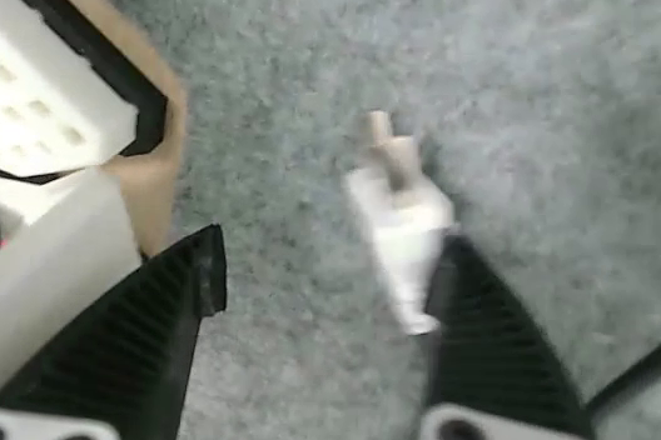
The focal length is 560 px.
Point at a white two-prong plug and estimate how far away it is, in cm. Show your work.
Position in the image: (406, 216)
Opposite edges: (365, 236), (451, 202)
Size in the image = √((451 − 365)² + (236 − 202)²) = 92 px
Physical size ≈ 2.0 cm
Distance = focal length × physical size / size in the image = 560 × 2.0 / 92 = 12.2 cm
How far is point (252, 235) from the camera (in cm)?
14.4
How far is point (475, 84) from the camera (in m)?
0.11
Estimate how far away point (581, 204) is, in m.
0.12
